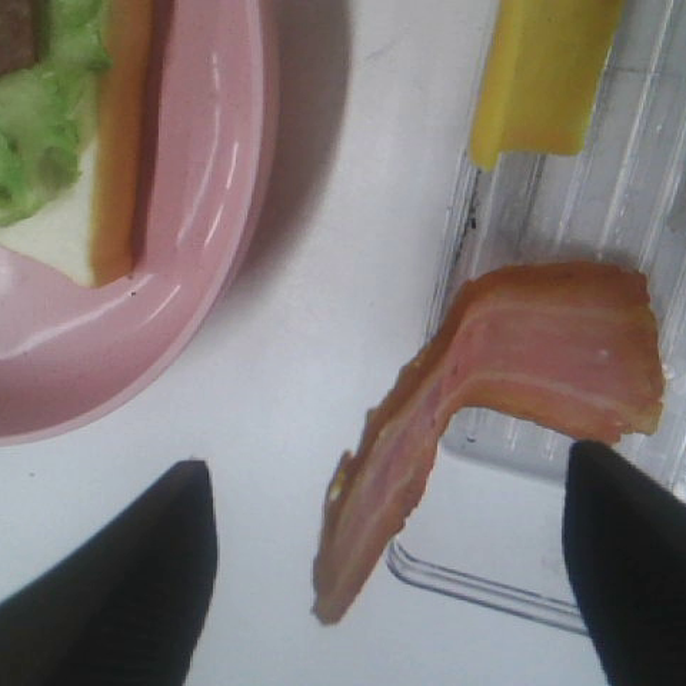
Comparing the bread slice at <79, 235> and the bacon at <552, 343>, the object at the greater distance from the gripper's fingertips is the bread slice.
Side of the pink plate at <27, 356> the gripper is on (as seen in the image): right
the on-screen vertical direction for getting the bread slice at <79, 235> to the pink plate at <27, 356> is down
